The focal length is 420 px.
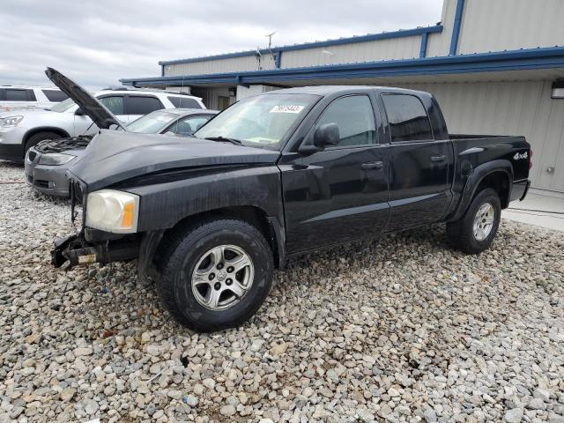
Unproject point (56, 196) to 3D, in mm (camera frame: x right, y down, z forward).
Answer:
(-3622, -248, 6809)

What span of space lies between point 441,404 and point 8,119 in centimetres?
991

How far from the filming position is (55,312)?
336 cm

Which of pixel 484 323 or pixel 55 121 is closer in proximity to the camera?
pixel 484 323

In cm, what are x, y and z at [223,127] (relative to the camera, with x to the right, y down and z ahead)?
(-56, -81, 405)

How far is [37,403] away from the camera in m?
2.43

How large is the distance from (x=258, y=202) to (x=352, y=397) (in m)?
1.46

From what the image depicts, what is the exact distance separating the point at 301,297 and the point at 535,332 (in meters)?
1.96

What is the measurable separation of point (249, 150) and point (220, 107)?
17183mm

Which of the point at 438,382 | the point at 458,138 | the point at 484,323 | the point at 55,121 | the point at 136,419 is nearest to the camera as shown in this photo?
the point at 136,419

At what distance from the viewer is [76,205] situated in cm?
367

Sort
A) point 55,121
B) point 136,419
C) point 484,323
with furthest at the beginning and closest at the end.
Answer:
point 55,121 > point 484,323 > point 136,419

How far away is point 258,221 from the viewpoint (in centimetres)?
334

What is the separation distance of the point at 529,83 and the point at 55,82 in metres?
9.13

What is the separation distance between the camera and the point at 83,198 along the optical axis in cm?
281

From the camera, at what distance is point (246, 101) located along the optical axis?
4387 mm

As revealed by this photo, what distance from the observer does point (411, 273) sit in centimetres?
450

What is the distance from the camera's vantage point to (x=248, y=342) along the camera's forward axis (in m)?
3.11

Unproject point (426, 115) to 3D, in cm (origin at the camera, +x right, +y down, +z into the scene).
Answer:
(153, -102, 451)

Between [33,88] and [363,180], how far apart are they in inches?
533

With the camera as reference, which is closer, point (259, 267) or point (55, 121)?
point (259, 267)

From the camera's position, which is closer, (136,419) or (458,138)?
(136,419)

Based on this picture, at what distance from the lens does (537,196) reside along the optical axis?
9211mm
